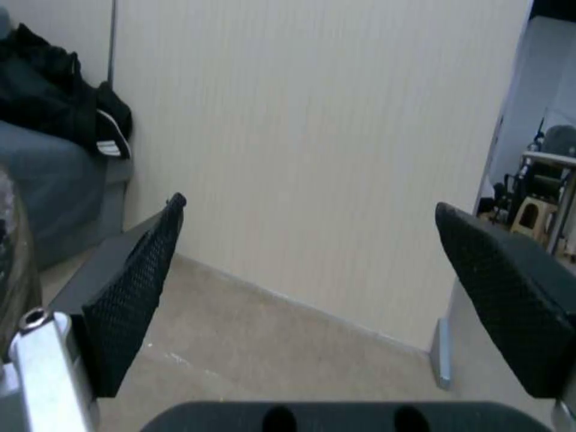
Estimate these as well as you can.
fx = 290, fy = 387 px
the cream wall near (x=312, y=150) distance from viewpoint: 985 millimetres
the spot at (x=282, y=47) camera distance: 957 millimetres
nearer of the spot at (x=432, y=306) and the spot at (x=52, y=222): the spot at (x=52, y=222)
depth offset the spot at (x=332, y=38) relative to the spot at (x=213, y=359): 186 millimetres
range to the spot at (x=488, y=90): 863 millimetres
